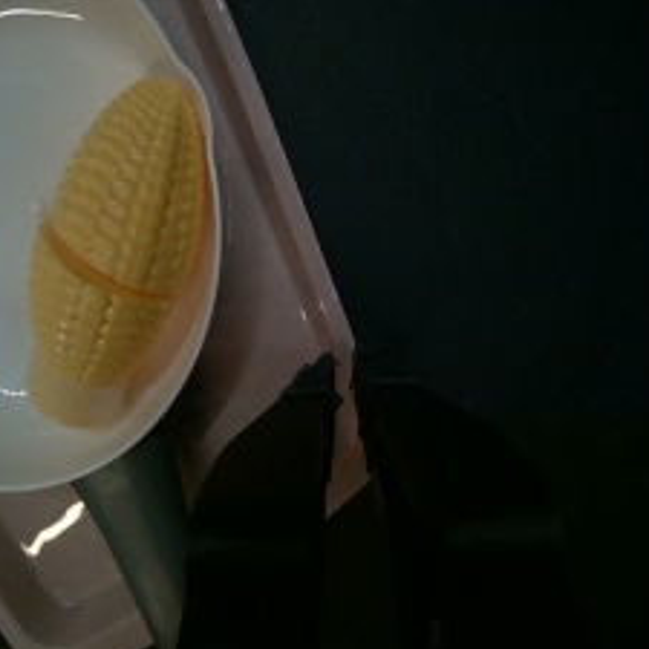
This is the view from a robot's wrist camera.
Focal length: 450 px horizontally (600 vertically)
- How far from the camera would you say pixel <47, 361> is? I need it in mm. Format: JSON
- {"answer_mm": 132}
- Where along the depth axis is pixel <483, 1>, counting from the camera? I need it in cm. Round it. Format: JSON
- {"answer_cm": 16}
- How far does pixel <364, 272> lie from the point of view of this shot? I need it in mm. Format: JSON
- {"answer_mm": 168}
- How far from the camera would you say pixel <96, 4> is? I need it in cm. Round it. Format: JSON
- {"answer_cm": 14}
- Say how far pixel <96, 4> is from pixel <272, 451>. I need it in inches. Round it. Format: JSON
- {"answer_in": 5}
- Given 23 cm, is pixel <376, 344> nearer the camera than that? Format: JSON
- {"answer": true}
